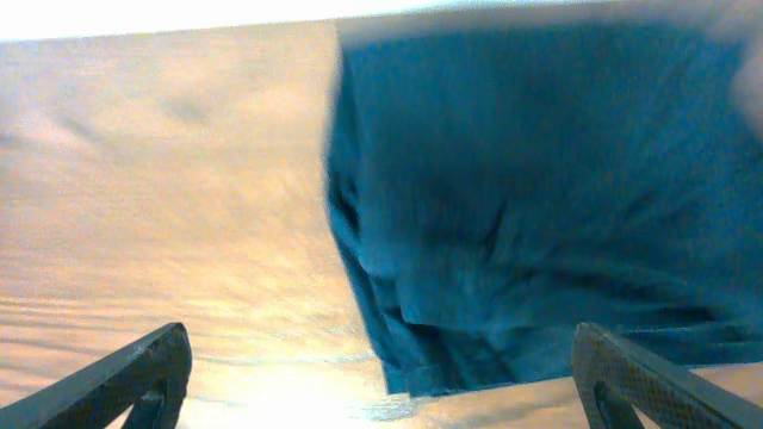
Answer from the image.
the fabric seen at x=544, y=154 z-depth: 24.1 cm
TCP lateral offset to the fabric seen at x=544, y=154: Right by 10.3 cm
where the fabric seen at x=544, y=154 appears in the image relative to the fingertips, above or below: Above
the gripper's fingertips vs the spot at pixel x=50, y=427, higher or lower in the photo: Higher
